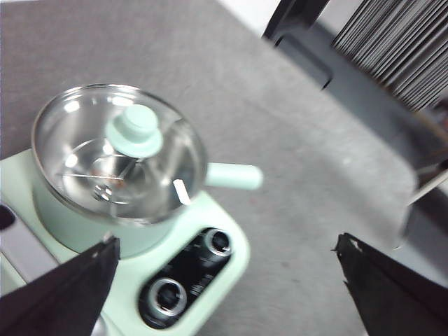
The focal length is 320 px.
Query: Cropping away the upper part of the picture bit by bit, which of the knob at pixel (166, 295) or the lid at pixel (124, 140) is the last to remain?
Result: the knob
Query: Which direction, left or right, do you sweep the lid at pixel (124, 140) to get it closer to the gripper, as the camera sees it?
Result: right
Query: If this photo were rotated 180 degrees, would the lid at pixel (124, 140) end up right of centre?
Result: yes
